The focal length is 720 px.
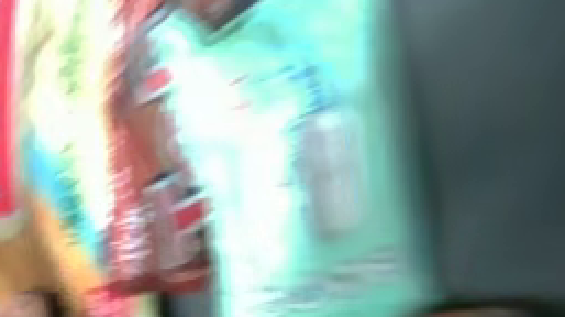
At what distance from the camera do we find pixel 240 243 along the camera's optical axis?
0.799 ft

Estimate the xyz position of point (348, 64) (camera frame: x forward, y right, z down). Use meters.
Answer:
(0.247, 0.021, -0.031)

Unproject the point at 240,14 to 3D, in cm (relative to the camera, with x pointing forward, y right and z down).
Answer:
(24.5, -1.5, -4.9)

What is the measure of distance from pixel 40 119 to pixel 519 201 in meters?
0.17

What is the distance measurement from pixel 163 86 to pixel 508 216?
0.443 ft

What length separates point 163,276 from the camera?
248mm

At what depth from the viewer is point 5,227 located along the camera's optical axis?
0.764 feet

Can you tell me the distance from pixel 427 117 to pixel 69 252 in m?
0.14

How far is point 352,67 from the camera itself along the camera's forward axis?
9.74 inches

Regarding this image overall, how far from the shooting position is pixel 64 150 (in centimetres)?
24.4

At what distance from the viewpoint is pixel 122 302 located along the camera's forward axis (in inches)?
9.79

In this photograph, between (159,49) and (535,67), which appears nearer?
(159,49)

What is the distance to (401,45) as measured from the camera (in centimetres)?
26.1

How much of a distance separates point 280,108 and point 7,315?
114 mm

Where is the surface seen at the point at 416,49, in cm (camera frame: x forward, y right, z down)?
(26.2, 4.7, -3.8)

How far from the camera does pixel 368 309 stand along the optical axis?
25.6cm

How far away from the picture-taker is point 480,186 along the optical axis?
270 millimetres

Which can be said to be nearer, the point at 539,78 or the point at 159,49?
the point at 159,49

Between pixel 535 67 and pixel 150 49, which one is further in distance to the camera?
pixel 535 67

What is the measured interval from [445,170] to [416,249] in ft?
0.10

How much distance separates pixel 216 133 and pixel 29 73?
0.217 ft
